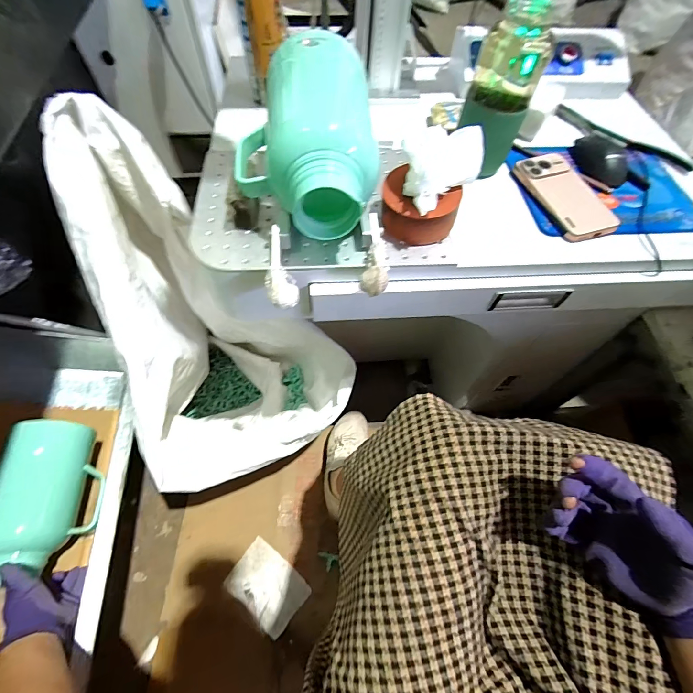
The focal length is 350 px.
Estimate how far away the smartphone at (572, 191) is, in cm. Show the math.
Opposite edges: (529, 157), (597, 237)
Physical span parallel to the image plane ≈ 15.4 cm
Span in pixels = √((597 - 529)² + (237 - 157)²) = 105 px
Distance from the camera = focal length × physical span / span in pixels = 350 × 15.4 / 105 = 51.3 cm
